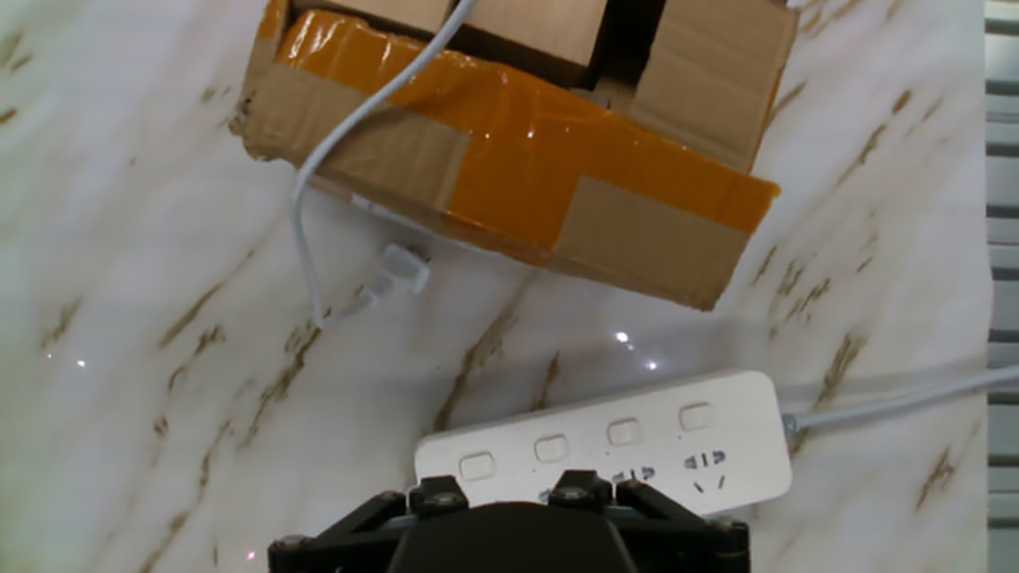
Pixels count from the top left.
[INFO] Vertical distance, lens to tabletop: 42.2cm
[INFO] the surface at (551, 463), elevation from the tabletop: 3.0cm
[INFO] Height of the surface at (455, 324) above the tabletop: 0.0cm
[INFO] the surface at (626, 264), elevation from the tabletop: 14.1cm
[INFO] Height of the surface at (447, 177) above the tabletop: 13.9cm
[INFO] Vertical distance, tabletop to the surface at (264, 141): 13.9cm
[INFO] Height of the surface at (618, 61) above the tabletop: 8.1cm
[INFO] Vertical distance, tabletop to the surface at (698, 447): 2.9cm
